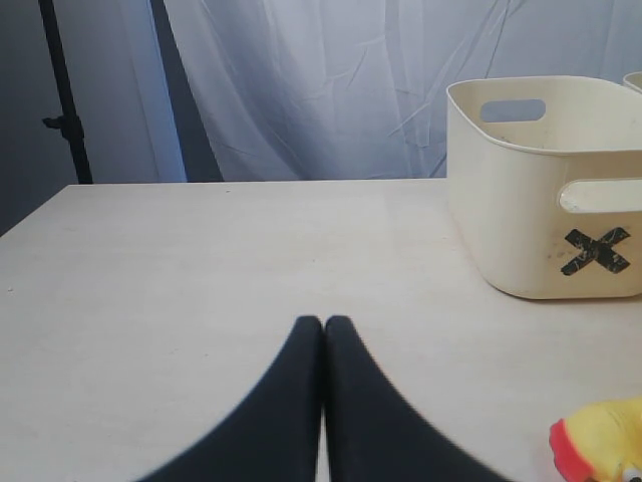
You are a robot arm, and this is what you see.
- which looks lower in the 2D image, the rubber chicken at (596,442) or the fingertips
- the rubber chicken at (596,442)
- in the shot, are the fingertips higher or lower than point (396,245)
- lower
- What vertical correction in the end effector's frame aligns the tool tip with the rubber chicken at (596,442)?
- down: 0.143 m
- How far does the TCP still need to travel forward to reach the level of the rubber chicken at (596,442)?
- roughly 0.117 m
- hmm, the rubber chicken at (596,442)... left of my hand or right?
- right
